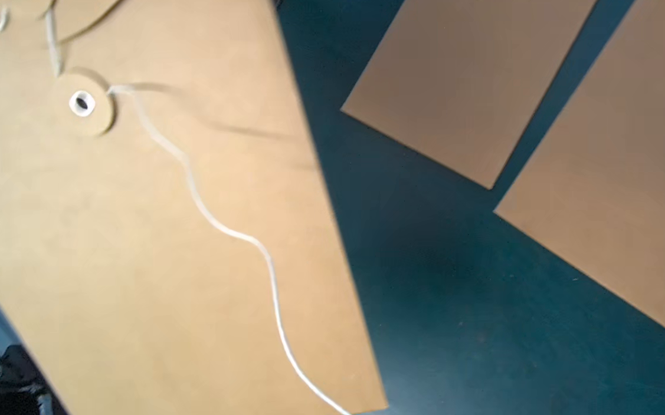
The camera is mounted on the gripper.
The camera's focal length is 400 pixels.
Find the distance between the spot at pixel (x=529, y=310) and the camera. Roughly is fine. 29 cm
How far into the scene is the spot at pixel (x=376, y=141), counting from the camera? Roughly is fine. 39 cm
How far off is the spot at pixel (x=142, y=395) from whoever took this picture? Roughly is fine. 22 cm
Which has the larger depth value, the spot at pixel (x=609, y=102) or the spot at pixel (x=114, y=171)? The spot at pixel (x=609, y=102)
